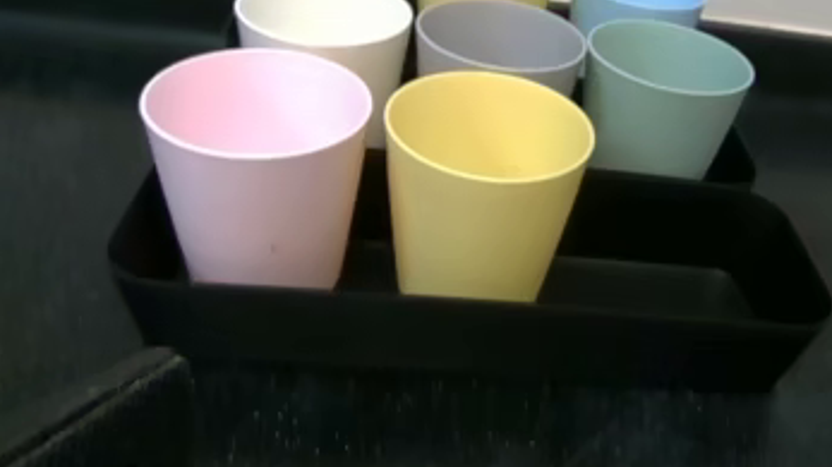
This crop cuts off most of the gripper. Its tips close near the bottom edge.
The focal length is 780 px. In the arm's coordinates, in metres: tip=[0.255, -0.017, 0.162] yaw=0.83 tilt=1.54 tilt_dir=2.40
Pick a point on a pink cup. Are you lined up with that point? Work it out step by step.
Pink cup: pixel (255, 113)
Where the gripper would land if lowered straight down: below the image
Error right in the image ≈ -0.107 m
Error up in the image ≈ 0.194 m
Image right, in the arm's axes = (cos(yaw), sin(yaw)) = (cos(0.83), sin(0.83)) = (0.675, 0.738)
Image up, in the arm's axes = (-sin(yaw), cos(yaw)) = (-0.738, 0.675)
Move = error right × image right + error up × image up = -0.107 × (0.675, 0.738) + 0.194 × (-0.738, 0.675) = (-0.215, 0.052) m
New position = tip + move = (0.255, -0.017) + (-0.215, 0.052) = (0.040, 0.035) m
Distance to move = √((-0.215)² + 0.052²) = 0.221 m
Lined up (within 0.02 m)? 0.221 ≥ 0.02, so no
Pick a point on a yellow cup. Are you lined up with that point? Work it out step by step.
Yellow cup: pixel (487, 135)
Where the gripper would land if lowered straight down: below the image
Error right in the image ≈ -0.019 m
Error up in the image ≈ 0.205 m
Image right, in the arm's axes = (cos(yaw), sin(yaw)) = (cos(0.83), sin(0.83)) = (0.675, 0.738)
Image up, in the arm's axes = (-sin(yaw), cos(yaw)) = (-0.738, 0.675)
Move = error right × image right + error up × image up = -0.019 × (0.675, 0.738) + 0.205 × (-0.738, 0.675) = (-0.164, 0.124) m
New position = tip + move = (0.255, -0.017) + (-0.164, 0.124) = (0.091, 0.107) m
Distance to move = √((-0.164)² + 0.124²) = 0.206 m
Lined up (within 0.02 m)? 0.206 ≥ 0.02, so no
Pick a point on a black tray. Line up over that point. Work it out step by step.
Black tray: pixel (713, 267)
Where the gripper would land if lowered straight down: below the image
Error right in the image ≈ 0.092 m
Error up in the image ≈ 0.232 m
Image right, in the arm's axes = (cos(yaw), sin(yaw)) = (cos(0.83), sin(0.83)) = (0.675, 0.738)
Image up, in the arm's axes = (-sin(yaw), cos(yaw)) = (-0.738, 0.675)
Move = error right × image right + error up × image up = 0.092 × (0.675, 0.738) + 0.232 × (-0.738, 0.675) = (-0.109, 0.224) m
New position = tip + move = (0.255, -0.017) + (-0.109, 0.224) = (0.146, 0.207) m
Distance to move = √((-0.109)² + 0.224²) = 0.249 m
Already lined up (within 0.02 m)? 0.249 ≥ 0.02, so no
